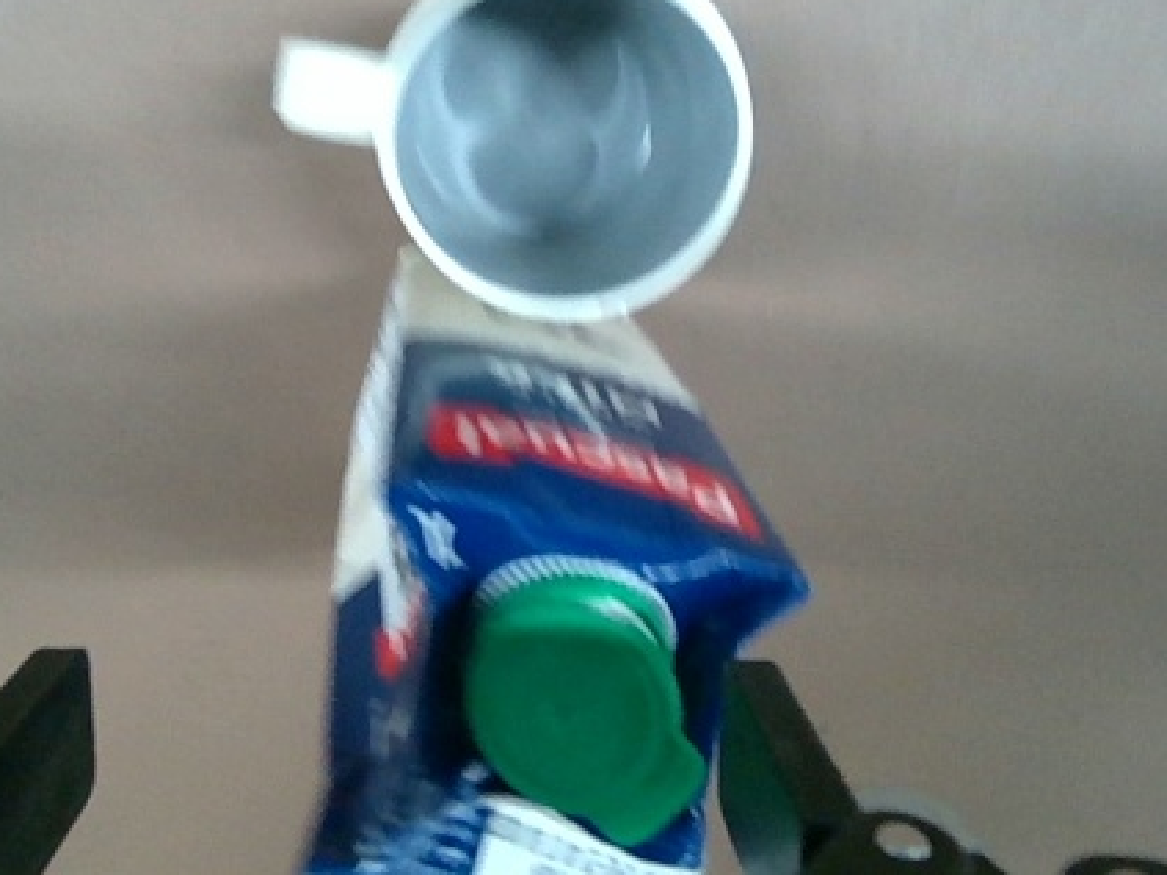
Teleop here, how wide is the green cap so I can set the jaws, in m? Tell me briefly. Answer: Just about 0.030 meters.
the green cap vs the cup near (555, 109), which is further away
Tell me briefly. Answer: The more distant is the cup.
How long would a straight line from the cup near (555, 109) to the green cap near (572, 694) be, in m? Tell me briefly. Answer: Estimated: 0.201 meters.
